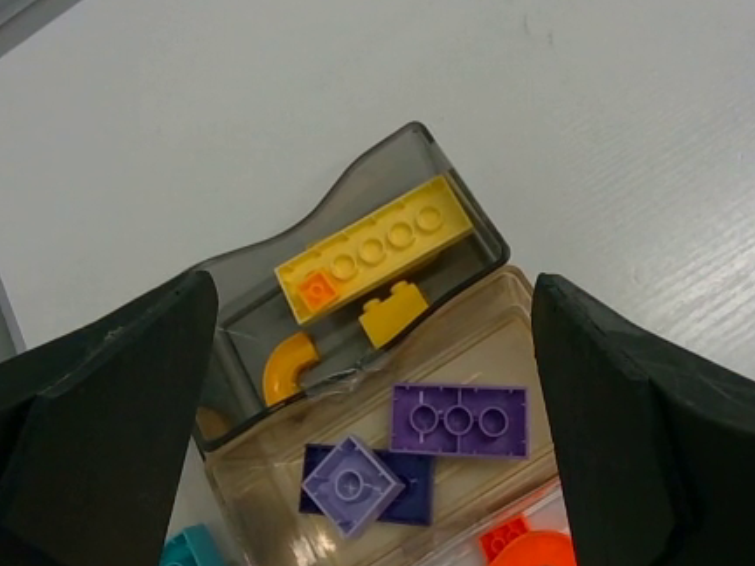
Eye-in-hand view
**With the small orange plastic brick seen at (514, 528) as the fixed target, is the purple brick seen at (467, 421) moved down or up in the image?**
down

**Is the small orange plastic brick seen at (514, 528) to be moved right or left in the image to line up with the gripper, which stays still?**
left

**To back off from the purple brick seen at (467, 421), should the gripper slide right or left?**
left

